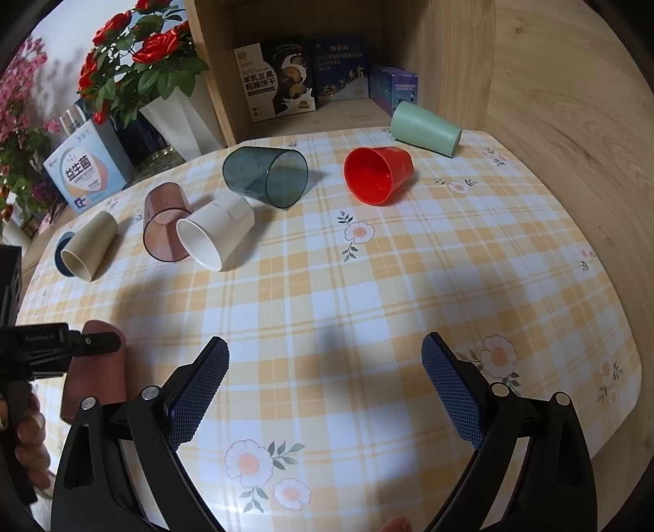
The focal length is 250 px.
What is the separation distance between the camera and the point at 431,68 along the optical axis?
35.6 cm

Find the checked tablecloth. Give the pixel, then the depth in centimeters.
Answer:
(368, 295), 21.6 centimeters

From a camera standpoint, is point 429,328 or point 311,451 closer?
point 311,451

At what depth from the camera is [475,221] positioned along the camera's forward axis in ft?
0.846

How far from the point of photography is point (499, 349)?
0.170 metres

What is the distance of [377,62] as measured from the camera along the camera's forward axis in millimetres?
517

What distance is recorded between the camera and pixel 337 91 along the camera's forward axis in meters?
0.591

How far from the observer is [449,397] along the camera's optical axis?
3.04 inches

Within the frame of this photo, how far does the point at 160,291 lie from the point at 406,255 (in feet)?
0.889

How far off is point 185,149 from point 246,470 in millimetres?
562

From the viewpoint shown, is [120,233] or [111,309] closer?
[111,309]

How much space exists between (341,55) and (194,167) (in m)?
0.498

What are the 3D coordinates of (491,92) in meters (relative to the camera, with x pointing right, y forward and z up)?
(0.362, 0.345, 0.384)

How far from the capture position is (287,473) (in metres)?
0.138

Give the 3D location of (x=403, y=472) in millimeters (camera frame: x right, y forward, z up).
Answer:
(56, 127, -137)

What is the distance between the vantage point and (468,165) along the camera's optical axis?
1.090ft

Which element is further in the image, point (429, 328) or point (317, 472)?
point (429, 328)

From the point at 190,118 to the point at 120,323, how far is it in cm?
38.9
